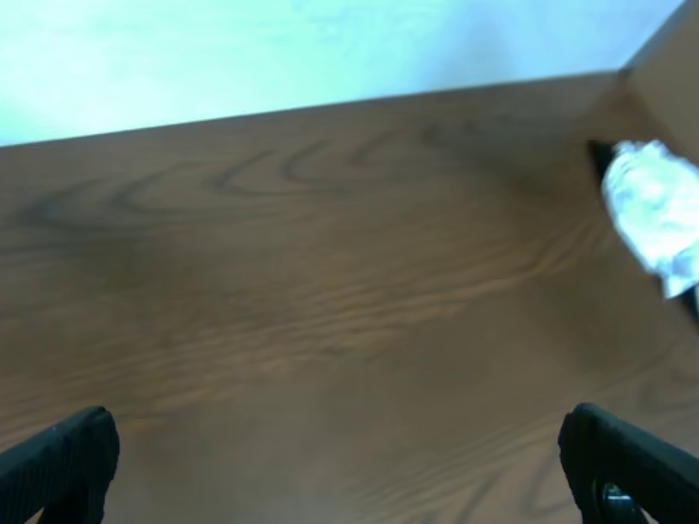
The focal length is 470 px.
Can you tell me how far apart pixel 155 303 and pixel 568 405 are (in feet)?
1.61

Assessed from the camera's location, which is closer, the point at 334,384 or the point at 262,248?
the point at 334,384

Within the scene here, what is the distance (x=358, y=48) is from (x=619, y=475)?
0.63m

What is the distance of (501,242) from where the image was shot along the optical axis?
0.67 metres

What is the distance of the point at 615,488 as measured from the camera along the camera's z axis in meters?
0.08

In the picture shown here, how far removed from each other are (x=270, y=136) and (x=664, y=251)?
62.3cm

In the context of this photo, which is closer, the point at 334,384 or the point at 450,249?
the point at 334,384

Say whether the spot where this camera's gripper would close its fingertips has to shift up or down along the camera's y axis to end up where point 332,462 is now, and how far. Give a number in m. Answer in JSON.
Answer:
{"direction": "down", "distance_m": 0.163}

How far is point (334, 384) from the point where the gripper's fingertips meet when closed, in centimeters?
41.8

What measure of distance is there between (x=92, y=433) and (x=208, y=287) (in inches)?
17.46

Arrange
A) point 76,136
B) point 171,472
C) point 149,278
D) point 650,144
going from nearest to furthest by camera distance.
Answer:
point 171,472 < point 149,278 < point 76,136 < point 650,144

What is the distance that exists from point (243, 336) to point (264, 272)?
0.08 metres

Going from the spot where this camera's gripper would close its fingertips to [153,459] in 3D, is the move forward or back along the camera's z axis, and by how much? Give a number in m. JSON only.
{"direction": "forward", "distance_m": 0.325}

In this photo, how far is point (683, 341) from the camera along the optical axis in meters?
0.68

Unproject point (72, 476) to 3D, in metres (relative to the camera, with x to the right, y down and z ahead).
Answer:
(-0.046, 0.036, 0.077)

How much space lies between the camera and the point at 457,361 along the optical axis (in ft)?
1.83

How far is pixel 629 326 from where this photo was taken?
0.66 metres

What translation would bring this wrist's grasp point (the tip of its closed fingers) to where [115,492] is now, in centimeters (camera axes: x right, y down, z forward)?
(-19.9, 16.5, 30.5)

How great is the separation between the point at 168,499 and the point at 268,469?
91 millimetres

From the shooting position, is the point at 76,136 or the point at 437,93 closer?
the point at 76,136

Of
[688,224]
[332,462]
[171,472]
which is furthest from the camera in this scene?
[688,224]

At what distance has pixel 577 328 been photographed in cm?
63.4

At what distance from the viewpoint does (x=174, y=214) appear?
0.54 m

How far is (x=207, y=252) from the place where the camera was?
534 mm

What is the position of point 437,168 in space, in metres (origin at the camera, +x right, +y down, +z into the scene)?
(0.130, -0.139, 0.704)

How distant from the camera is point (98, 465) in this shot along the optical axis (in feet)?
0.28

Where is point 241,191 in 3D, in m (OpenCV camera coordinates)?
(-0.135, -0.088, 0.585)
